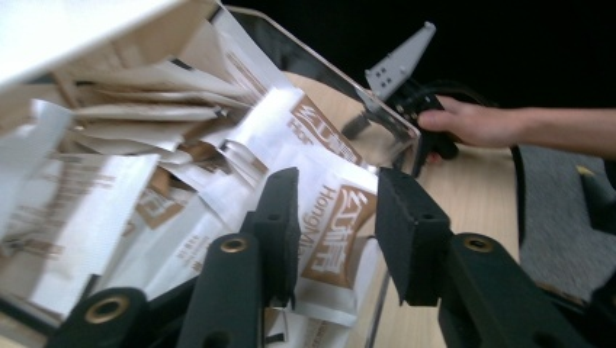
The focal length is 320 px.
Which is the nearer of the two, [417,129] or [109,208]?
[109,208]

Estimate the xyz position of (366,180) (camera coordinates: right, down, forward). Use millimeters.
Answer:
(26, 3, 138)

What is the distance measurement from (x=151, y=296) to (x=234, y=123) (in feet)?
0.25

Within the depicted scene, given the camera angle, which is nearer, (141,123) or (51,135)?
(51,135)

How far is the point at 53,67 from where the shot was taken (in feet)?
0.30

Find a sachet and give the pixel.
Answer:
(342, 242)

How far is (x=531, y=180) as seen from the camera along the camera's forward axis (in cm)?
133.6

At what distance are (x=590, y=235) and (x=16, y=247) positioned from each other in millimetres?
1560

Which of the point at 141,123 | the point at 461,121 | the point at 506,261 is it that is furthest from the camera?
the point at 461,121

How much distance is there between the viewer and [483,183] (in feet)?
1.31

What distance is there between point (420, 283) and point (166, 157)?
4.07 inches

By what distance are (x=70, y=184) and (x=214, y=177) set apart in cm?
4.7

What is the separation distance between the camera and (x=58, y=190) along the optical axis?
0.10 m

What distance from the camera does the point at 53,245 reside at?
95 millimetres

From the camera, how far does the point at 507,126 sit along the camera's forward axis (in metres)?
0.35

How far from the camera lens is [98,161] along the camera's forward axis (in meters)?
0.11

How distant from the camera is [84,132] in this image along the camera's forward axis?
0.12 m

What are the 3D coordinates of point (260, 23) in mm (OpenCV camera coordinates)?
(-21, -67, 140)
